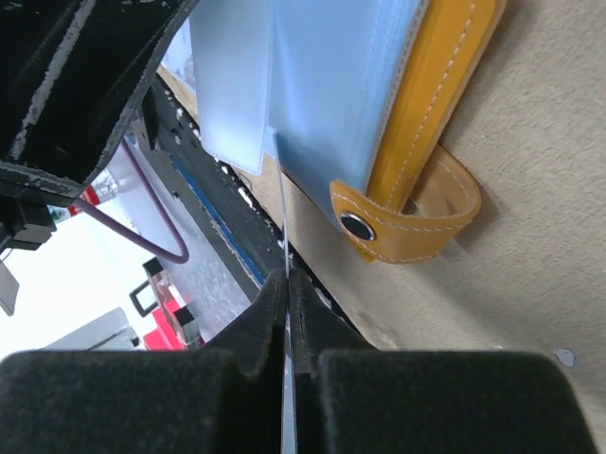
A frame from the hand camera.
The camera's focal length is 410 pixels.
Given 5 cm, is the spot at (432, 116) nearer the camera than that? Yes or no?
no
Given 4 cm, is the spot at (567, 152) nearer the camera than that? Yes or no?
no
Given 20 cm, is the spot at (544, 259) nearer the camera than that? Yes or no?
yes
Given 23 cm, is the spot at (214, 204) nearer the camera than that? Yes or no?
no
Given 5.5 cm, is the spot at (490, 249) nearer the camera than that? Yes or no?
no
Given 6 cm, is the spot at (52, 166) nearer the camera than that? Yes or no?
no
